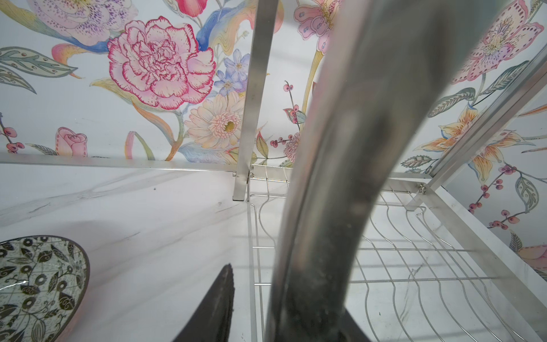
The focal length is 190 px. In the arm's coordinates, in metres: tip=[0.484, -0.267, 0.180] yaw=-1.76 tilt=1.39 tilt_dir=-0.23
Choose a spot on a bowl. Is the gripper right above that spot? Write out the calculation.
Bowl: at (44, 262)
Where the gripper would land: (269, 277)
Error right in the picture ≈ -0.199 m
Error up in the picture ≈ 0.057 m
Picture right, in the arm's axes = (cos(yaw), sin(yaw)) = (cos(-1.76), sin(-1.76)) = (-0.188, -0.982)
Picture up, in the arm's axes = (-sin(yaw), cos(yaw)) = (0.982, -0.188)
Move = error right × picture right + error up × picture up = -0.199 × (-0.188, -0.982) + 0.057 × (0.982, -0.188) = (0.093, 0.185) m
Goal = tip + move = (0.484, -0.267) + (0.093, 0.185) = (0.577, -0.082) m
Distance to move = √(0.093² + 0.185²) = 0.207 m
Lined up (within 0.02 m)? 0.207 ≥ 0.02, so no
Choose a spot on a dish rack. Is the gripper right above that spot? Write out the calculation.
Dish rack: at (422, 293)
Where the gripper would land: (269, 277)
Error right in the picture ≈ 0.274 m
Error up in the picture ≈ 0.074 m, after correcting for the viewing angle (in raw pixels, the point is below the landing spot)
Picture right, in the arm's axes = (cos(yaw), sin(yaw)) = (cos(-1.76), sin(-1.76)) = (-0.188, -0.982)
Picture up, in the arm's axes = (-sin(yaw), cos(yaw)) = (0.982, -0.188)
Move = error right × picture right + error up × picture up = 0.274 × (-0.188, -0.982) + 0.074 × (0.982, -0.188) = (0.021, -0.283) m
Goal = tip + move = (0.484, -0.267) + (0.021, -0.283) = (0.505, -0.550) m
Distance to move = √(0.021² + (-0.283)²) = 0.284 m
Lined up (within 0.02 m)? 0.284 ≥ 0.02, so no
